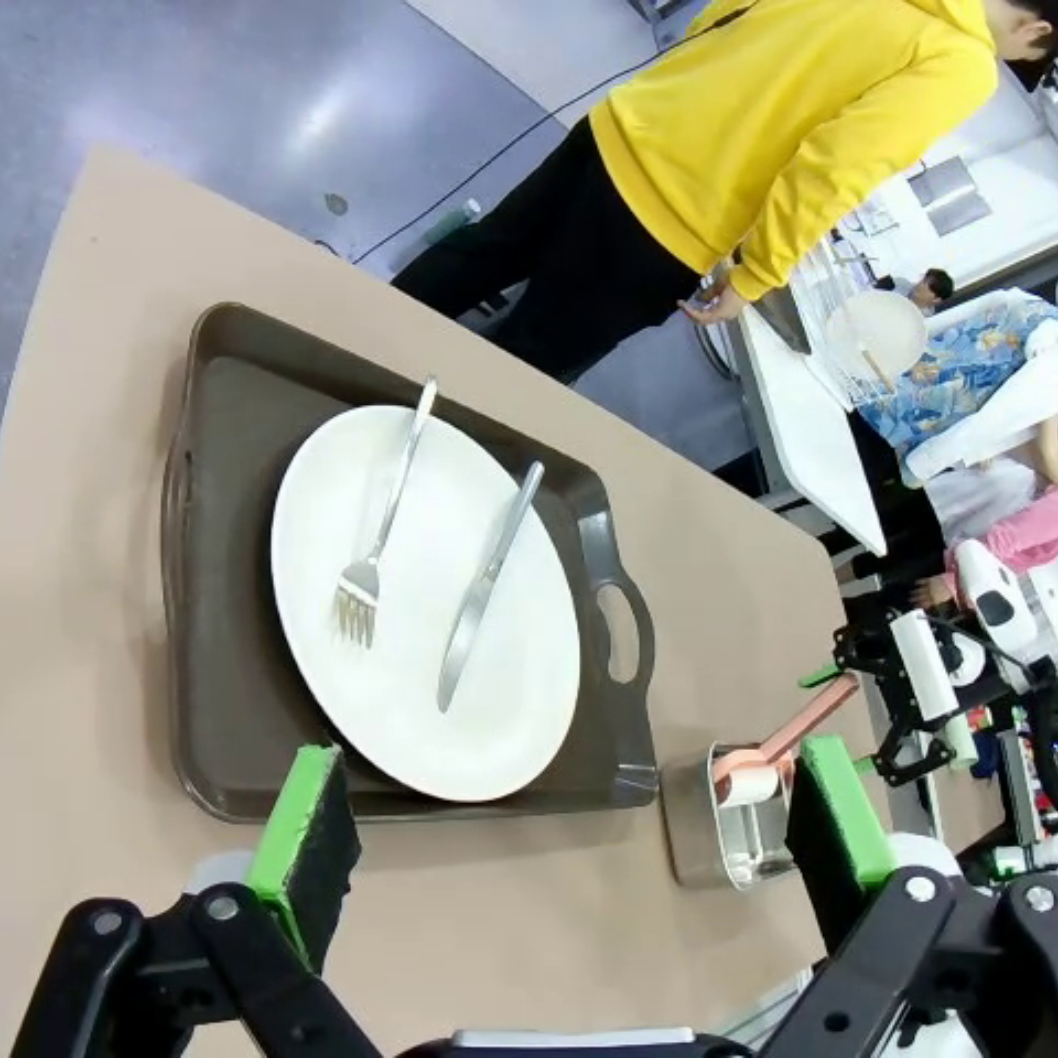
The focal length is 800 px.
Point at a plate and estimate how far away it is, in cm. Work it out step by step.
Location: (481, 750)
Edges: (333, 420), (517, 789)
Span in pixels = √((517 - 333)² + (789 - 420)²) = 412 px
Actual span ≈ 25.2 cm
Depth = focal length × actual span / span in pixels = 800 × 25.2 / 412 = 48.9 cm
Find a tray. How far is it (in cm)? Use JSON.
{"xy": [265, 384], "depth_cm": 45.6}
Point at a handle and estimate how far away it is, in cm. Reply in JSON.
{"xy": [433, 386], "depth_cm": 51.2}
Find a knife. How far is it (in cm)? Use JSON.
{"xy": [477, 600], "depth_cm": 52.3}
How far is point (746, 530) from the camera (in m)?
1.002
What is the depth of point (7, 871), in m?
0.253
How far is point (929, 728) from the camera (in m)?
0.553
